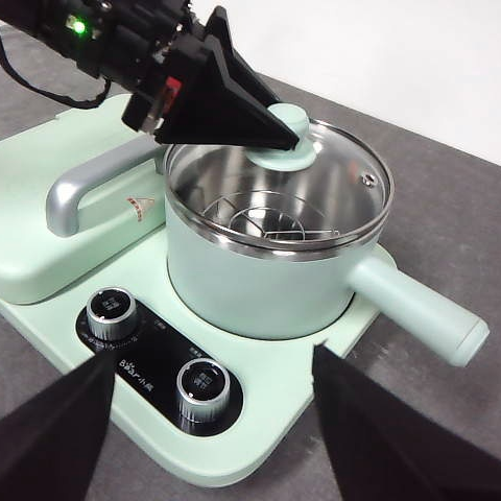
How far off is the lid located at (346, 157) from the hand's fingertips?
It measures 10.3 inches.
